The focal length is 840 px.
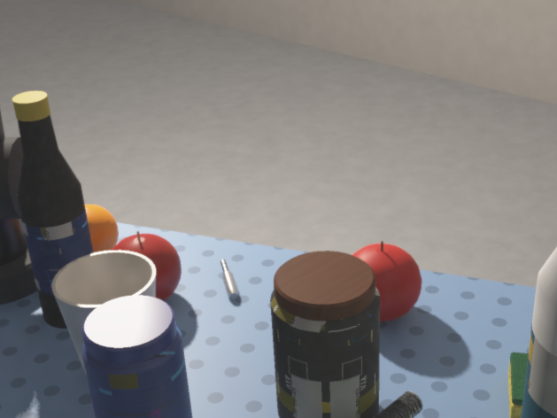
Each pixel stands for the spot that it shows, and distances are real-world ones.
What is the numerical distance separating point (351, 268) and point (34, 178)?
1.006ft

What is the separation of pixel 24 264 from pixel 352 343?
40.6cm

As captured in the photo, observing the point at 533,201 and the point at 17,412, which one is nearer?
the point at 17,412

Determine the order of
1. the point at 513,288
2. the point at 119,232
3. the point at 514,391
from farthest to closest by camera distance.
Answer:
the point at 119,232 > the point at 513,288 > the point at 514,391

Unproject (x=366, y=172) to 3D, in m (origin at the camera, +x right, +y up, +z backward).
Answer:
(0.281, 0.118, -2.680)

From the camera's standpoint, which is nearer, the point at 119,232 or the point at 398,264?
the point at 398,264

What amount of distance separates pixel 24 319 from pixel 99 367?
28.3cm

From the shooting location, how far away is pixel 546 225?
2.331 metres

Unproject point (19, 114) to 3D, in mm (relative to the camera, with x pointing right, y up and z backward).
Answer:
(-228, 83, -734)

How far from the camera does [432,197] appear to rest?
98.66 inches

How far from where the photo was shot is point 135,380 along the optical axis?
586 mm

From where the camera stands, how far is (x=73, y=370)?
0.766 m

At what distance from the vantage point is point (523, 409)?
57.3 cm

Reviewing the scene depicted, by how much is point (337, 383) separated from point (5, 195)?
387 millimetres

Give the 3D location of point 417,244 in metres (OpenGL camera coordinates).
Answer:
(0.378, -0.098, -2.275)

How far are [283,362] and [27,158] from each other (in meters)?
0.303

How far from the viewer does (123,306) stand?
62.1cm

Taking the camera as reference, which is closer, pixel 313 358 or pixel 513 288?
pixel 313 358

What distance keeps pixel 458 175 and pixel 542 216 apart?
0.335 meters

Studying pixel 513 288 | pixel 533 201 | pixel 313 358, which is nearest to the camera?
pixel 313 358

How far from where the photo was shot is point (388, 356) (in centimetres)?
76.1

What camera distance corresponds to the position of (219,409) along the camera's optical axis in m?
0.710

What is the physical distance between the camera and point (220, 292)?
0.865 metres
